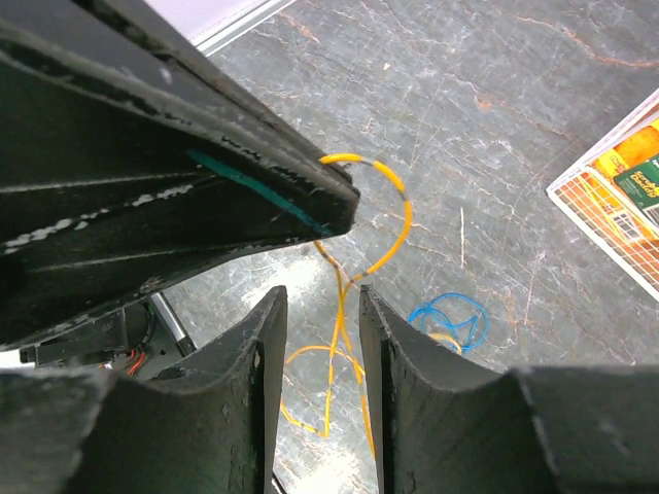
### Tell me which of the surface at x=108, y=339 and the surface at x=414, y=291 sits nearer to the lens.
The surface at x=108, y=339.

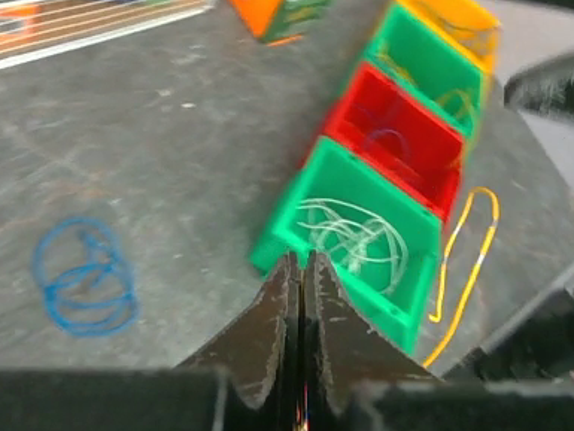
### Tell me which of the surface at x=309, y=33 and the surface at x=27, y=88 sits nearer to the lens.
The surface at x=27, y=88.

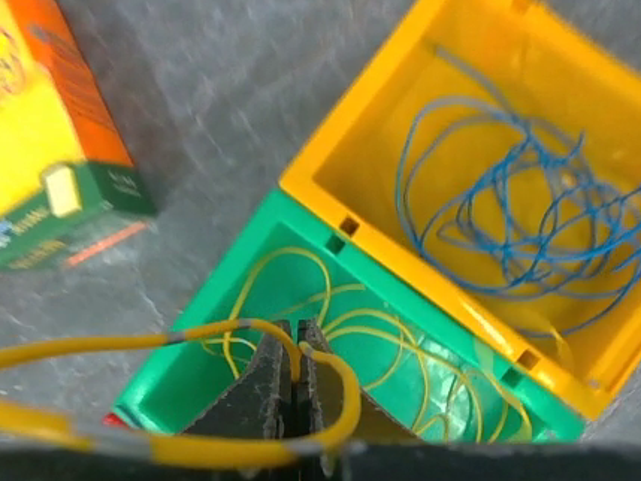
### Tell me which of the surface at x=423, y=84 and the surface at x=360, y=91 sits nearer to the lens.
The surface at x=360, y=91.

